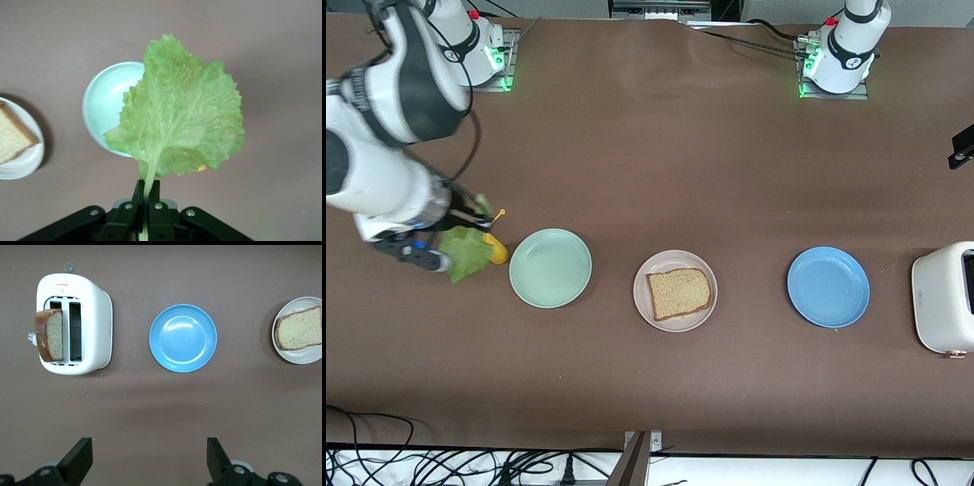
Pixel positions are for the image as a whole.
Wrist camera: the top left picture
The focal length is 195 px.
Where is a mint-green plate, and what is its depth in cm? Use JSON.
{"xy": [103, 110], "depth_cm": 41.0}
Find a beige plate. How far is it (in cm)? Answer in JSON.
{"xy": [25, 156], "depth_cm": 44.6}
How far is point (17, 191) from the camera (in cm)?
49.4
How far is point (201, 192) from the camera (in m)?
0.48
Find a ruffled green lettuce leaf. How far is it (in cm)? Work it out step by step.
Position in the image: (181, 120)
Opposite edges: (121, 151), (226, 73)
Size in pixels = sqrt((226 - 121)^2 + (151 - 73)^2) = 131 px
True size: about 10.8 cm
Depth = focal length * true size / size in pixels = 195 * 10.8 / 131 = 16.1 cm
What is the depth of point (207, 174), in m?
0.47
